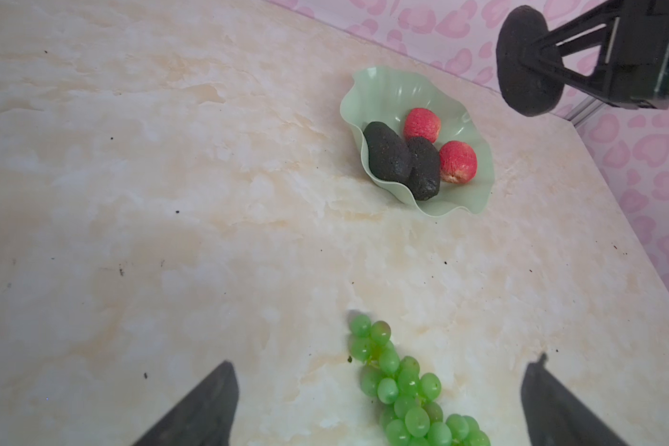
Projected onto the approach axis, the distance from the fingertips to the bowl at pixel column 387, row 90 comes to sixteen inches.
